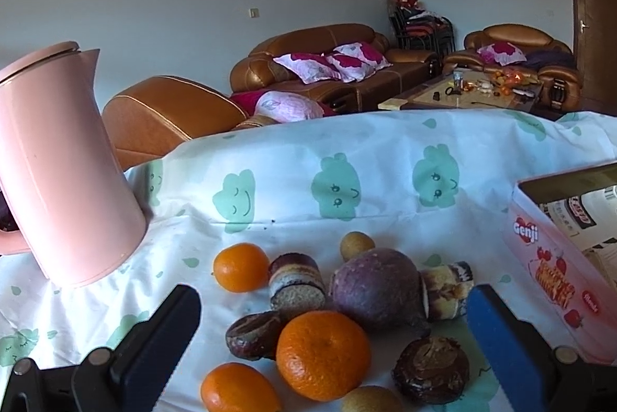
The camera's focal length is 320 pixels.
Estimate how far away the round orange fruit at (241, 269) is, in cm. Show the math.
Real size ≈ 3.4 cm
Opposite edges: (241, 243), (241, 292)
Size in pixels = 292 − 243 = 49 px
Depth = focal length × real size ÷ size in pixels = 320 × 3.4 ÷ 49 = 22.2 cm
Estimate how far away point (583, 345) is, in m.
0.132
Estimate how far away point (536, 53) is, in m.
2.744
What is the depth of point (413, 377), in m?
0.131
